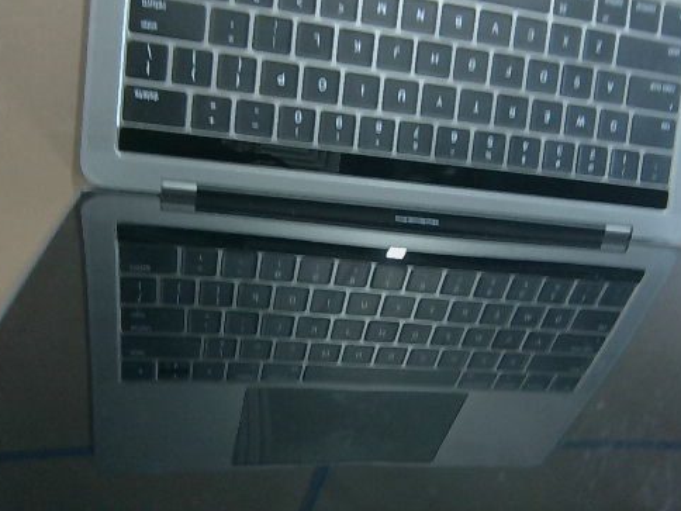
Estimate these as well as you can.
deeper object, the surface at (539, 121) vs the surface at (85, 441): surface at (539, 121)
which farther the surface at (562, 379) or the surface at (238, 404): surface at (562, 379)
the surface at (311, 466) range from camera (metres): 0.131
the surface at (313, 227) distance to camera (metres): 0.286
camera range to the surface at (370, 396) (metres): 0.160
